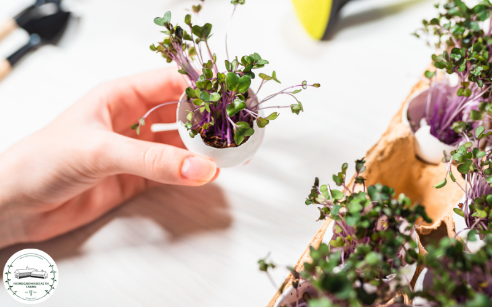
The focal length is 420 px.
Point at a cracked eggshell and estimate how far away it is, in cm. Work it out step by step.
Location: (215, 152)
Edge pixels: (178, 126), (254, 153)
Size in the image = √((254 - 178)² + (153 - 126)²) = 81 px
Actual size ≈ 4.2 cm
Depth = focal length × actual size / size in the image = 420 × 4.2 / 81 = 21.8 cm
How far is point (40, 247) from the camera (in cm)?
25.6
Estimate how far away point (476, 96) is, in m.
0.224
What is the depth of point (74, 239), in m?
0.261
